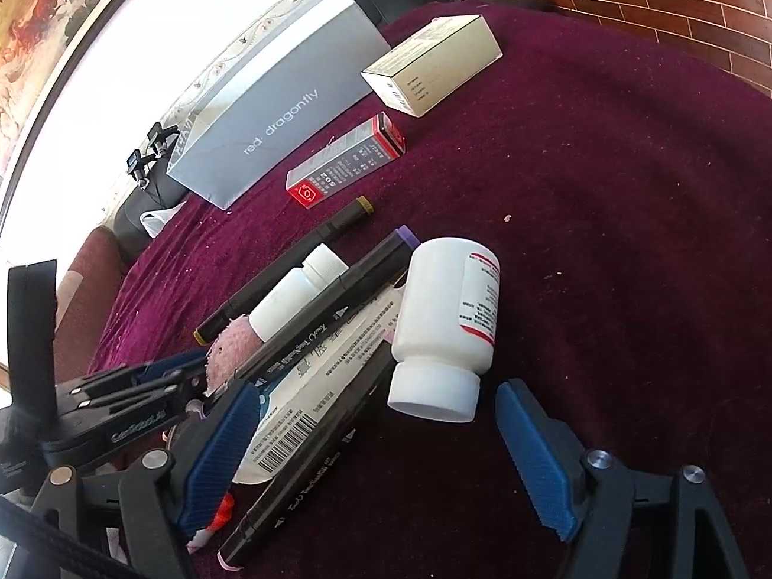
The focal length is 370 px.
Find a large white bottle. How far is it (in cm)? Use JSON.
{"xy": [442, 328], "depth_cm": 11.6}
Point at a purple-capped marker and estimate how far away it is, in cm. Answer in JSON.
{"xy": [347, 287], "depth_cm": 16.2}
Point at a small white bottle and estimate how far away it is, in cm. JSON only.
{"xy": [293, 298], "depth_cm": 18.6}
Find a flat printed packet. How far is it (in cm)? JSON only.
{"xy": [323, 381], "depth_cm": 15.6}
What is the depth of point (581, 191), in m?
0.143
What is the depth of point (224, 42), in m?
1.247
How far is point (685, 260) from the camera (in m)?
0.098
